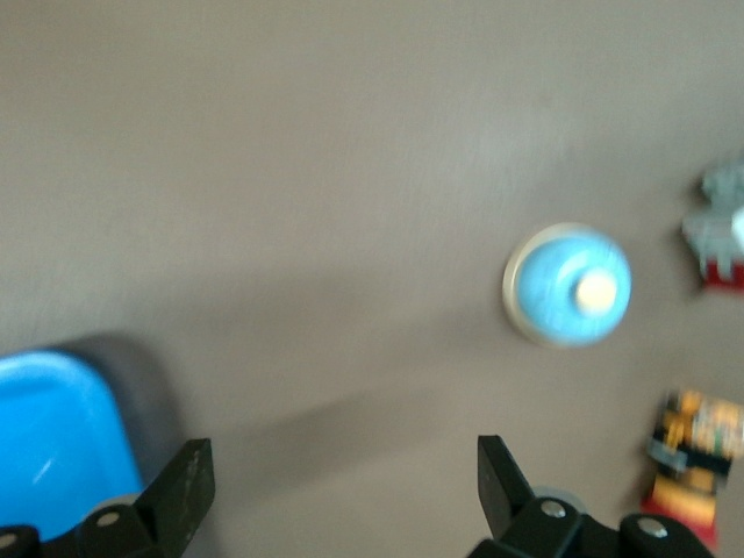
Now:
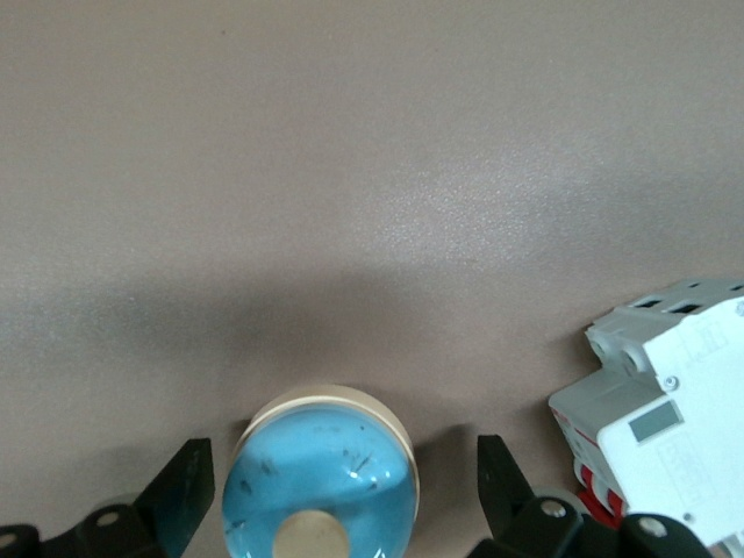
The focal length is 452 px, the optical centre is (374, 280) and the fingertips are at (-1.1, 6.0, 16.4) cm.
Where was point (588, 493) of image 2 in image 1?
[712, 280]
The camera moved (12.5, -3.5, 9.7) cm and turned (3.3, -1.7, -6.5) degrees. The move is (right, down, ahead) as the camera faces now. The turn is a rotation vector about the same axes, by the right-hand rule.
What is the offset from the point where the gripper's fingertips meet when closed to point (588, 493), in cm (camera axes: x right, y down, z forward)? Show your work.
Same point in image 1: (712, 280)
Lens distortion: small
With the camera's turn undone = (712, 280) rotated by (-3.3, 1.7, 6.5) degrees = (731, 346)
Shift in y = 346 - 493 = -147 px
Pixels from centre = 346 - 280 = 66 px
Depth = (focal length * move down - pixels from centre * move ahead) / shift = (452 * (-3.5) - 66 * 9.7) / (-147) = (-1582 - 640.2) / (-147) = -2222.2 / (-147) = 15.1 cm
Right of the camera ≈ 7.3 cm
Down from the camera ≈ 7.2 cm
Offset = (right, down, depth) - fingertips = (7.3, 7.2, 15.1) - (-1.1, 6.0, 16.4) = (8.4, 1.2, -1.3) cm
Is that point where the fingertips would close? no
